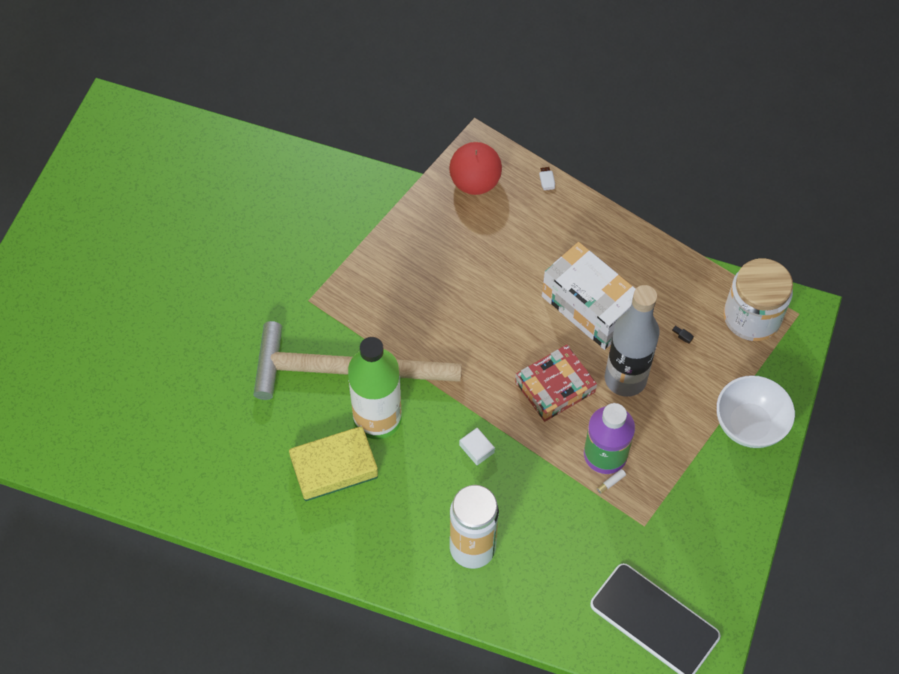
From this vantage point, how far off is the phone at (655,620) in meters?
Its depth is about 1.97 meters.
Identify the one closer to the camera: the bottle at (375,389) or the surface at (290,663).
The bottle at (375,389), I think.
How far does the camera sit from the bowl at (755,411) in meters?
Depth: 2.12 meters.
